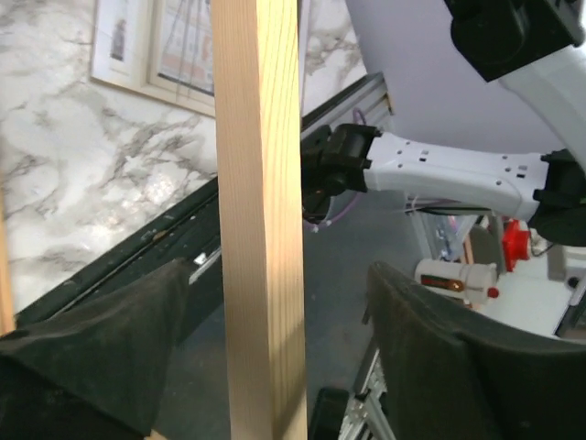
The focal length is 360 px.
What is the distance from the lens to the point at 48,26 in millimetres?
340

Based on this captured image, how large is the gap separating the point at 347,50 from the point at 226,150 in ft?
2.058

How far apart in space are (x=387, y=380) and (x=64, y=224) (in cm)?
35.7

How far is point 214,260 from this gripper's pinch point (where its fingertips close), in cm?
34.8

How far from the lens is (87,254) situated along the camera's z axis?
14.73 inches

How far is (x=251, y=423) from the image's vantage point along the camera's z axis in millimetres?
120

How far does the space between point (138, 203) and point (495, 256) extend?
1.245 metres

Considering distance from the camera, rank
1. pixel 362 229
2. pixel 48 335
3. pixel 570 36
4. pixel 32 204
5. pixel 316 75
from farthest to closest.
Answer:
pixel 362 229 → pixel 316 75 → pixel 32 204 → pixel 570 36 → pixel 48 335

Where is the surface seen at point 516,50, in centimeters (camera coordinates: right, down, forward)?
(13.8, -10.8, 22.1)

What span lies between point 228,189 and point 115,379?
0.060 metres

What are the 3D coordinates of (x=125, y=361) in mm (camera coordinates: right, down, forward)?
(-45, 36, 94)

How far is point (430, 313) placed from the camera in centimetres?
9.1

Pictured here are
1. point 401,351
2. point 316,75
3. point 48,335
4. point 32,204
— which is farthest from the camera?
point 316,75

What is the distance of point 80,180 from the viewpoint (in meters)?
0.366

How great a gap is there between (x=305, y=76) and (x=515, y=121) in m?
0.382

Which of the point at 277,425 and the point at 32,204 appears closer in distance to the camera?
the point at 277,425

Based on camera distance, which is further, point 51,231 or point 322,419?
point 322,419

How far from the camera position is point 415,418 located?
10.0 centimetres

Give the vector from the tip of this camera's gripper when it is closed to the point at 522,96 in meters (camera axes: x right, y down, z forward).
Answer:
(0.176, -0.114, 0.117)

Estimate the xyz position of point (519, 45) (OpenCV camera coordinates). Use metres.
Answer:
(0.137, -0.109, 0.217)

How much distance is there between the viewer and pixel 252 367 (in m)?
0.116

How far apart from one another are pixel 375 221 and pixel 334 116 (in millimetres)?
233

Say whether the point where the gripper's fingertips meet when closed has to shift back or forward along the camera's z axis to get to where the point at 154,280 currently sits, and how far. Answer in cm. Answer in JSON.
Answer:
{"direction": "back", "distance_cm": 3.4}

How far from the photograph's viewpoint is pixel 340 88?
2.120 ft

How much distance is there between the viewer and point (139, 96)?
401 mm

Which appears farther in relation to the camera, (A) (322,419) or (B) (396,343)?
(A) (322,419)

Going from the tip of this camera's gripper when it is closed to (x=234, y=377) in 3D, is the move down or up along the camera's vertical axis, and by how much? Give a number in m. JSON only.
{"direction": "down", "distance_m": 0.032}
